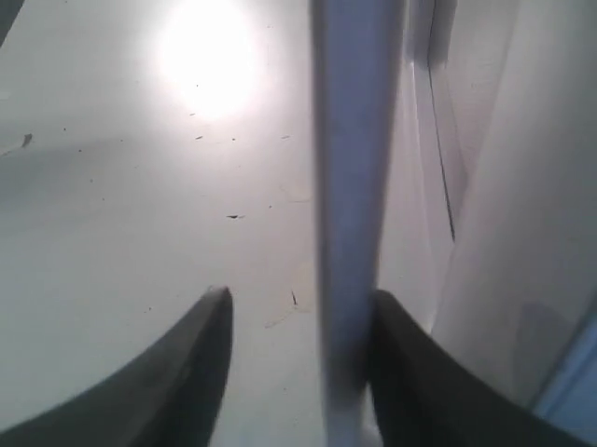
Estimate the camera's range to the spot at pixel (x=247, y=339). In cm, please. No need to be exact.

About 26 centimeters.

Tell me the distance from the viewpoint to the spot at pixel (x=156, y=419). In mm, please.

About 63 millimeters.

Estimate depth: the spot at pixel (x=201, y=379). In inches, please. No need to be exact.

About 3 inches.

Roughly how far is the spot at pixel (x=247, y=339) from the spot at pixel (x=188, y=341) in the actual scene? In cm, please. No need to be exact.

About 18 centimeters.

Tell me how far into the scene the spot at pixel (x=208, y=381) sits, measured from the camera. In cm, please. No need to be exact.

About 9 centimeters.

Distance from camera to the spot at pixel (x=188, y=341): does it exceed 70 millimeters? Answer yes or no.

Yes.

